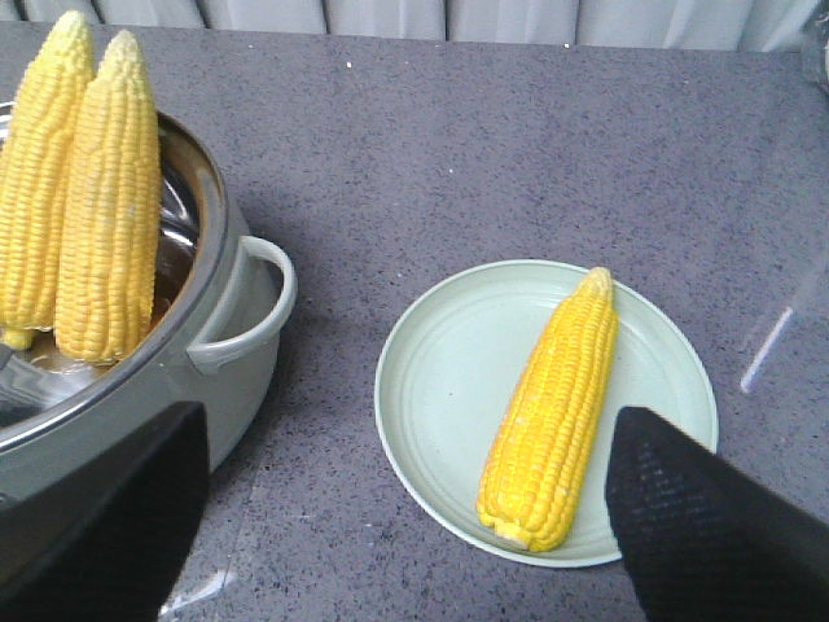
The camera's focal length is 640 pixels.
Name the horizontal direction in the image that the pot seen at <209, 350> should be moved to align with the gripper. right
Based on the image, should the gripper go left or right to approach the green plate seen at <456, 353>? right
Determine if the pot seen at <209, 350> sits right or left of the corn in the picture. left
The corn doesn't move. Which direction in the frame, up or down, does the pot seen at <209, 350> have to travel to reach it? down
